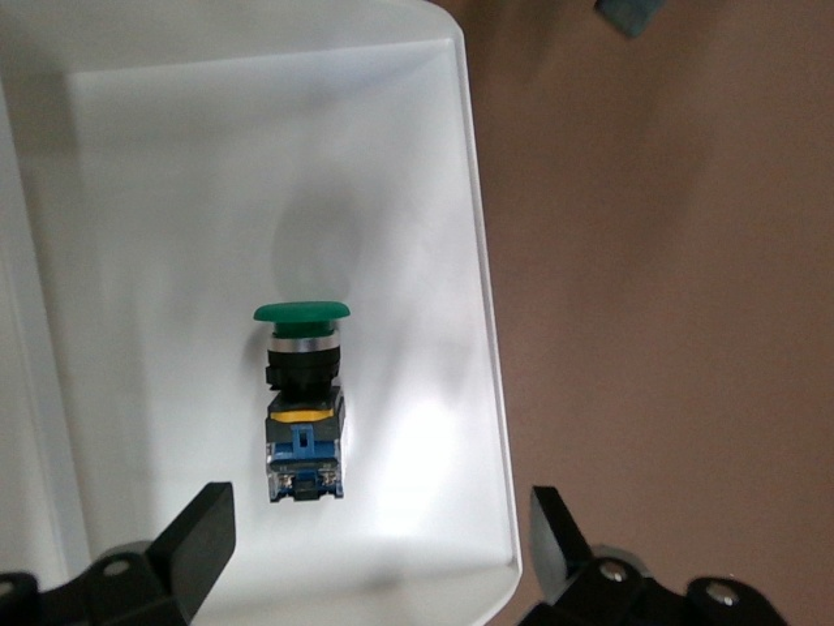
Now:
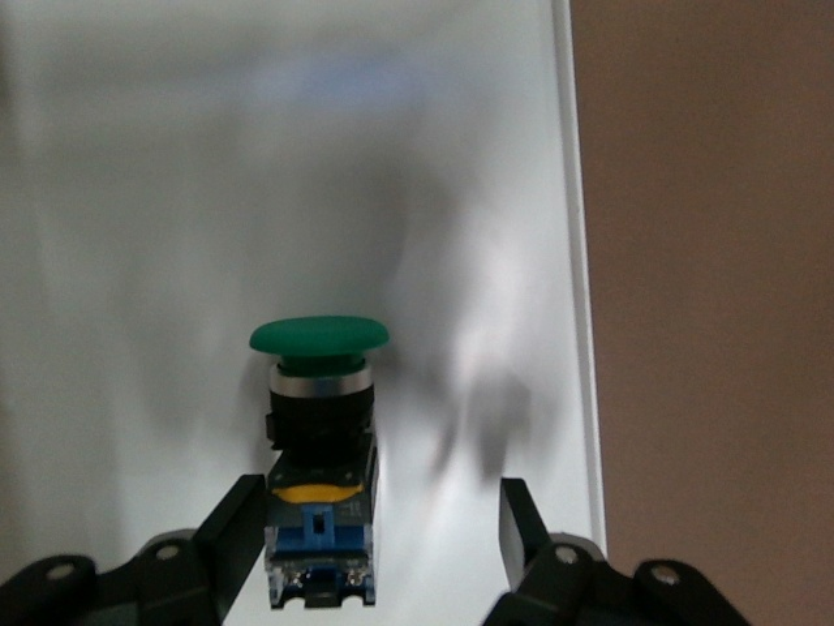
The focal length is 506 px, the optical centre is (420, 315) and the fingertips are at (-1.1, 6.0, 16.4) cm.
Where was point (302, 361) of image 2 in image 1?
[290, 327]
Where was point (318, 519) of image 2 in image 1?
[303, 436]
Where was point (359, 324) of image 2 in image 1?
[328, 303]
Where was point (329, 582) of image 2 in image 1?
[310, 481]
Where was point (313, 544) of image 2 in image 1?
[299, 454]
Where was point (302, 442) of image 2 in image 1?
[291, 383]
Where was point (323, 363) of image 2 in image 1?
[305, 328]
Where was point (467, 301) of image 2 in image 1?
[406, 289]
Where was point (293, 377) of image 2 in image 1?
[284, 339]
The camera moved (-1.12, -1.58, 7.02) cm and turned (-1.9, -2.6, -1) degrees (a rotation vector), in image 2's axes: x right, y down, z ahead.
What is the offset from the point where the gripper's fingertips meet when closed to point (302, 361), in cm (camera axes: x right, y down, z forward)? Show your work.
In image 1: (290, 327)
Lens distortion: small
Without the rotation = (290, 327) rotated by (1.9, 2.6, 1) degrees = (314, 308)
Disparity in y = 308 − 361 = -53 px
Pixels from centre = 308 − 315 = -7 px
Depth = (focal length × move down − pixels from centre × move ahead) / disparity = (506 × (-1.58) − (-7) × 7.02) / (-53) = (-799.48 − (-49.14)) / (-53) = -750.34 / (-53) = 14.2 cm
Right of the camera = (x − centre x) × depth / focal length = (302 − 420) × 14.2 / 506 = -3.3 cm
Down from the camera = (y − centre y) × depth / focal length = (361 − 315) × 14.2 / 506 = 1.3 cm
From the fingertips = (right, down, depth) − fingertips = (-3.3, 1.3, 14.2) − (-1.1, 6.0, 16.4) = (-2.2, -4.7, -2.2) cm
Between the fingers? no
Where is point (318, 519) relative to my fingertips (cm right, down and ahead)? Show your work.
In image 1: (303, 436)
Lens distortion: small
Without the rotation = (303, 436) rotated by (1.9, 2.6, 1) degrees = (326, 416)
Disparity in y = 416 − 519 = -103 px
Pixels from centre = 416 − 315 = 101 px
Depth = (focal length × move down − pixels from centre × move ahead) / disparity = (506 × (-1.58) − 101 × 7.02) / (-103) = (-799.48 − 709.02) / (-103) = -1508.5 / (-103) = 14.6 cm
Right of the camera = (x − centre x) × depth / focal length = (318 − 420) × 14.6 / 506 = -2.9 cm
Down from the camera = (y − centre y) × depth / focal length = (519 − 315) × 14.6 / 506 = 5.9 cm
From the fingertips = (right, down, depth) − fingertips = (-2.9, 5.9, 14.6) − (-1.1, 6.0, 16.4) = (-1.8, -0.1, -1.8) cm
Between the fingers? yes
